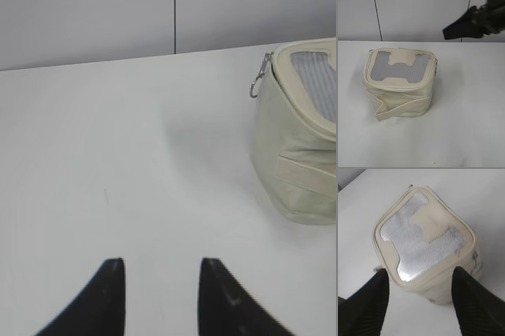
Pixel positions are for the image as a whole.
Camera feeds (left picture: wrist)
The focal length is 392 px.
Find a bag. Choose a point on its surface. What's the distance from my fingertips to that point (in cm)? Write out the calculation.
Where the fingertips would meet: pixel (160, 295), depth ≈ 12.0 cm
Bag: pixel (327, 167), depth ≈ 36.4 cm
Ahead = object depth − fingertip depth = 36.4 − 12.0 = 24.4 cm
Right of the fingertips ≈ 15.9 cm
Down from the fingertips ≈ -4.6 cm
Total distance = √(ahead² + right² + down²) = √(24.4² + 15.9² + (-4.6)²) = 29.5 cm
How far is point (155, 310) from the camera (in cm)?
37.2
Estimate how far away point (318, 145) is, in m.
0.346
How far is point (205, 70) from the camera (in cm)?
67.9
